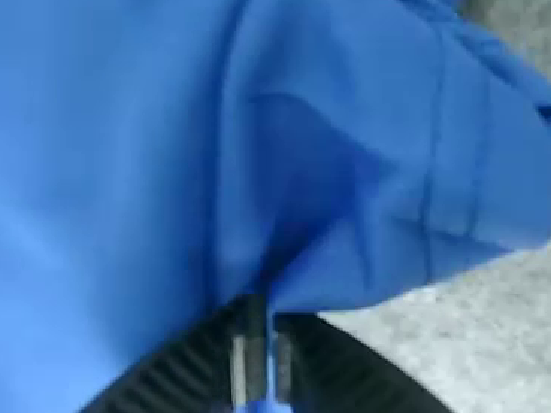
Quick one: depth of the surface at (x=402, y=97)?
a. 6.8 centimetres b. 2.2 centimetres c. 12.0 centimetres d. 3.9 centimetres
c
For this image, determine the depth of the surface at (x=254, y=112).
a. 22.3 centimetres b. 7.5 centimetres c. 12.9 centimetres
c
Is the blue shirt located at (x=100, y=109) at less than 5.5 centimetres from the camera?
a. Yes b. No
b
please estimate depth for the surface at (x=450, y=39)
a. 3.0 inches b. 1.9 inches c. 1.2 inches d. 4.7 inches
d
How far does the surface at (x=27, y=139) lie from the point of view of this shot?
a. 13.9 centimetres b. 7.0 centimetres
a
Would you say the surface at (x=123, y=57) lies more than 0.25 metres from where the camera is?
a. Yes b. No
b
